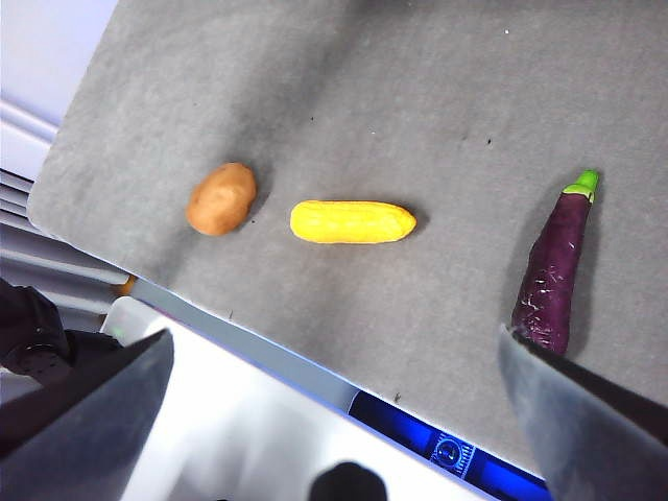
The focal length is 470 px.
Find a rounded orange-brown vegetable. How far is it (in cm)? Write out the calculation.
Location: (221, 198)
Edges: (195, 228), (251, 171)
Size in pixels = √((251 - 195)² + (228 - 171)²) = 80 px
True size ≈ 9.3 cm
Distance from the camera = focal length · true size / size in pixels = 470 · 9.3 / 80 = 54.6 cm
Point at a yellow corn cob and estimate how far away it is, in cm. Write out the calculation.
Location: (318, 221)
Edges: (290, 221), (415, 221)
Size in pixels = 415 - 290 = 125 px
True size ≈ 12.9 cm
Distance from the camera = focal length · true size / size in pixels = 470 · 12.9 / 125 = 48.5 cm
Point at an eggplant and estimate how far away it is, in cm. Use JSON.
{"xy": [541, 313], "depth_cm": 34.2}
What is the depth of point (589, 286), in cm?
36.9
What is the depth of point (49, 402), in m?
0.086
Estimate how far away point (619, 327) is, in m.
0.352
